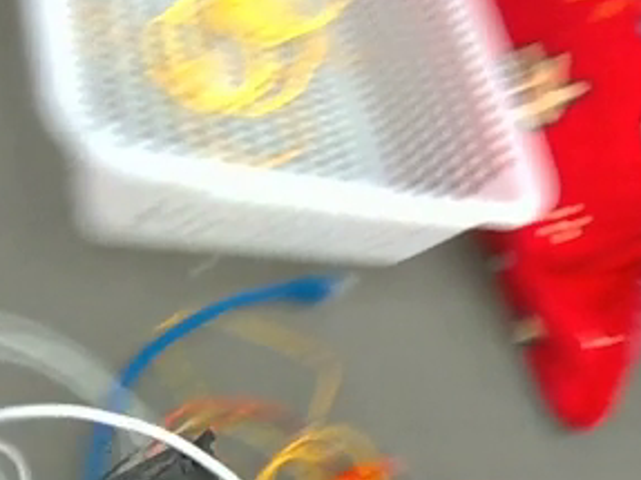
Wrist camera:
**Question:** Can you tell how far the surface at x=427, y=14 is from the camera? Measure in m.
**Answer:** Estimated at 0.589 meters.

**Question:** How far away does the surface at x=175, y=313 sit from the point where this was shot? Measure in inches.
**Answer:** It's roughly 18.2 inches from the lens.

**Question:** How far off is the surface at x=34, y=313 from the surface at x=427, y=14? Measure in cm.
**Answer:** It comes to 31.6 centimeters.

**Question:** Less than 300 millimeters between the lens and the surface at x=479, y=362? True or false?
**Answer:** false

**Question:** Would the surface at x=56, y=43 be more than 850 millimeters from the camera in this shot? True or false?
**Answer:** false

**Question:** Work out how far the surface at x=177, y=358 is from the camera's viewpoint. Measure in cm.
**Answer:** Its depth is about 44.7 centimeters.

